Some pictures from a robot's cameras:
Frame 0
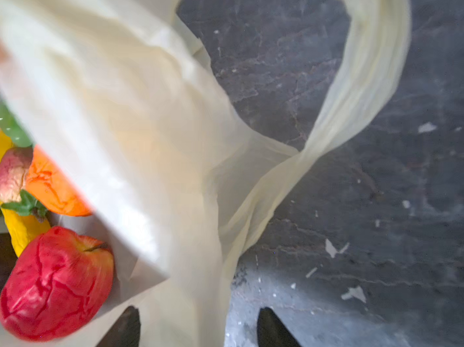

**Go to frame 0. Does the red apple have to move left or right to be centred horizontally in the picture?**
Right.

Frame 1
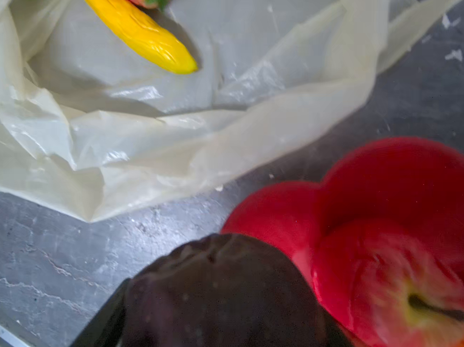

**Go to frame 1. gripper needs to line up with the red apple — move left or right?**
Right.

